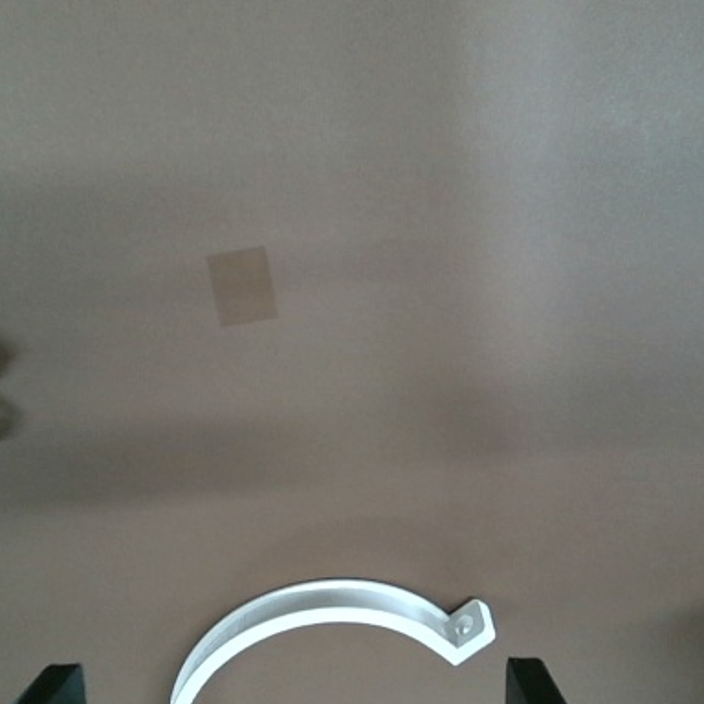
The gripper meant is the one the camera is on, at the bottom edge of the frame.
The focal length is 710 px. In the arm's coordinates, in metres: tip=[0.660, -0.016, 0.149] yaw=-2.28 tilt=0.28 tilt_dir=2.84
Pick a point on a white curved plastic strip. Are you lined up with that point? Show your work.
White curved plastic strip: at (345, 600)
Going straight down, the gripper lands at: (279, 429)
Error right in the picture ≈ 0.026 m
Error up in the picture ≈ -0.082 m
Picture right, in the arm's axes = (cos(yaw), sin(yaw)) = (cos(-2.28), sin(-2.28)) = (-0.651, -0.759)
Picture up, in the arm's axes = (-sin(yaw), cos(yaw)) = (0.759, -0.651)
Move = error right · picture right + error up · picture up = 0.026 · (-0.651, -0.759) + (-0.082) · (0.759, -0.651) = (-0.079, 0.034) m
Target = tip + move = (0.660, -0.016) + (-0.079, 0.034) = (0.581, 0.018) m
Length of the move = √((-0.079)² + 0.034²) = 0.086 m
Lined up (within 0.02 m)? 0.086 ≥ 0.02, so no
